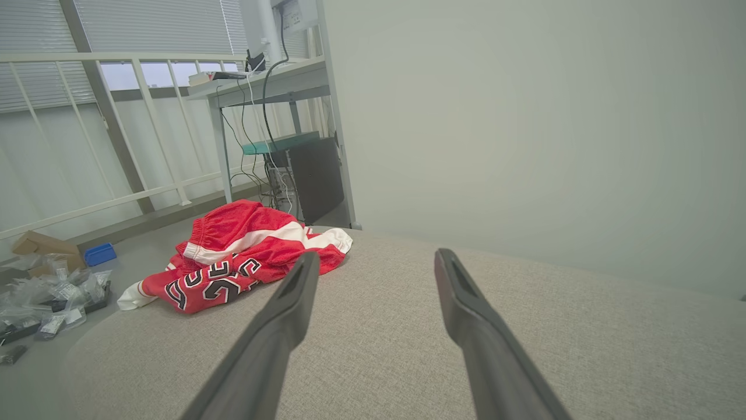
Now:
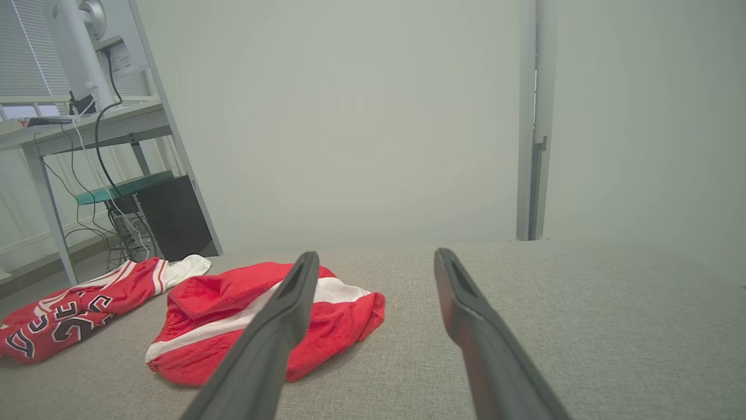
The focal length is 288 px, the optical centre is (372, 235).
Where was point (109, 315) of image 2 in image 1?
[255, 282]
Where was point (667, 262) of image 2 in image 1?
out of view
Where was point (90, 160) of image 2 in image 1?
[256, 114]
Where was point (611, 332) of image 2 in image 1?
out of view
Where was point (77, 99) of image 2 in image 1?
[252, 57]
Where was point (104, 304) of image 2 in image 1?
[252, 269]
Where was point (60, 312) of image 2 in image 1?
[214, 271]
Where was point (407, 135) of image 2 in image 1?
[629, 112]
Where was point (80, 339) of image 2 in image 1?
[226, 302]
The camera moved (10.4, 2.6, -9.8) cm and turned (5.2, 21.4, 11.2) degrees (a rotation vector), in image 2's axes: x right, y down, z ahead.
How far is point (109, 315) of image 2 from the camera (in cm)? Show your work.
Same point in image 1: (255, 282)
Lens distortion: too large to triangulate
Estimated depth ≈ 41.4 cm
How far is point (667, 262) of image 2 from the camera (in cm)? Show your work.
Same point in image 1: out of view, so can't triangulate
Estimated depth ≈ 36.6 cm
